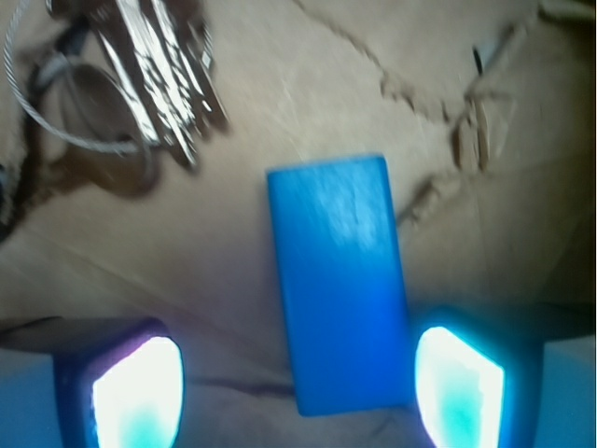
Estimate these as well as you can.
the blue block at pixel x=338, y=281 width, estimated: 3.0 centimeters.
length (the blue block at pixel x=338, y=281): 6.0 centimeters.
